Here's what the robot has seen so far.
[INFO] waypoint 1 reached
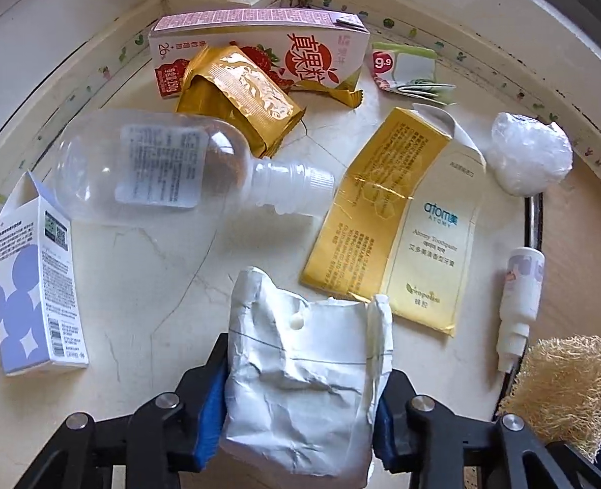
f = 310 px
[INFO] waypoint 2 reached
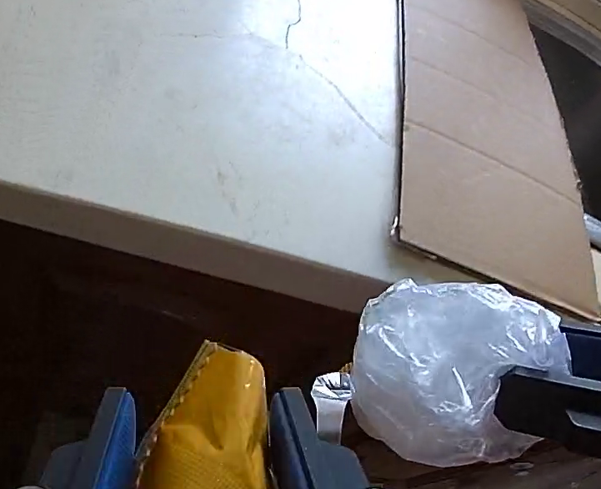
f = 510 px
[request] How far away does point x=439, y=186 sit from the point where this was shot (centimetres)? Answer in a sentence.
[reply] I'd say 31.2 cm.
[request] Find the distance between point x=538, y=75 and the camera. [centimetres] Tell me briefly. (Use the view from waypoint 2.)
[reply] About 44.9 cm from the camera.
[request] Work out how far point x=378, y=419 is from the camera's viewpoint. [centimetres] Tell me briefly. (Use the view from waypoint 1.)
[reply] About 7.4 cm.
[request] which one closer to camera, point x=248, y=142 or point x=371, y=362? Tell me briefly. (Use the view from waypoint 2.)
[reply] Should be point x=371, y=362.
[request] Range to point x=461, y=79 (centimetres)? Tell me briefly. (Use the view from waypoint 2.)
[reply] About 38.9 cm from the camera.
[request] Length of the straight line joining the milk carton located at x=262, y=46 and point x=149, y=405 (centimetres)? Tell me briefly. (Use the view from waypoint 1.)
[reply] Estimated: 18.3 cm.
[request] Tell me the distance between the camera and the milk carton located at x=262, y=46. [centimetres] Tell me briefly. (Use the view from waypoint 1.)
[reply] 15.8 cm, roughly.
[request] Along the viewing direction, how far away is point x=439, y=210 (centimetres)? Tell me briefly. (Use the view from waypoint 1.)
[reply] Somewhere near 16.3 cm.
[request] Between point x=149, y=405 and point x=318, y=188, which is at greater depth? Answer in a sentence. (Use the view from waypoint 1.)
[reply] I'd go with point x=318, y=188.
